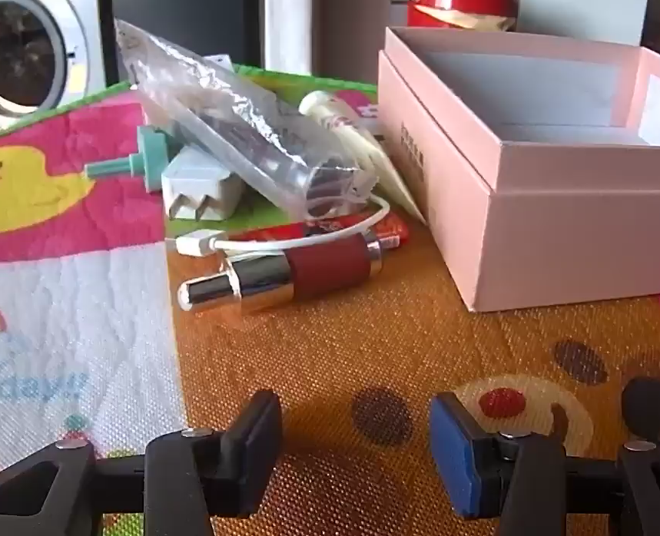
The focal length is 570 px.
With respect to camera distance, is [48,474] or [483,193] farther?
[483,193]

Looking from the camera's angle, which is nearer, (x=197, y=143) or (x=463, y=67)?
(x=197, y=143)

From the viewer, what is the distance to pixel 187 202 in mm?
266

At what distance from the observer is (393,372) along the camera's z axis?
18.8cm

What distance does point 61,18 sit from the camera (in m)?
1.144

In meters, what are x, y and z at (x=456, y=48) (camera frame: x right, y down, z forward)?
(0.081, -0.142, 0.346)

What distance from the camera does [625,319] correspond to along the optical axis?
0.211 meters

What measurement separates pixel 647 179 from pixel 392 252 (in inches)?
4.39

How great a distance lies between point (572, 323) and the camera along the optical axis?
20.9cm

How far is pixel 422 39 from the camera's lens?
341mm

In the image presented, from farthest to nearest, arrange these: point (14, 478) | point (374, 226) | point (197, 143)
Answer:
point (197, 143)
point (374, 226)
point (14, 478)

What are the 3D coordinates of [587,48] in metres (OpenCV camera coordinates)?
(0.178, -0.154, 0.352)

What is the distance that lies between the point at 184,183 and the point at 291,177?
0.060 meters

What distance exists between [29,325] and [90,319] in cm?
2.5

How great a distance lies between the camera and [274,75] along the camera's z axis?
1.453 feet

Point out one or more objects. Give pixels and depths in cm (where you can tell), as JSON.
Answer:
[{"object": "white cable", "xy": [230, 242]}, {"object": "clear plastic bag", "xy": [246, 127]}, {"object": "red-and-chrome tube", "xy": [288, 272], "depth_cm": 20.7}, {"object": "white charger", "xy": [200, 188], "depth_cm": 26.0}, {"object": "patterned mat", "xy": [338, 349], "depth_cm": 19.8}]

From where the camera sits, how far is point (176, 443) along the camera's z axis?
0.095m

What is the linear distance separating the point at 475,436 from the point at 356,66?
4.644ft
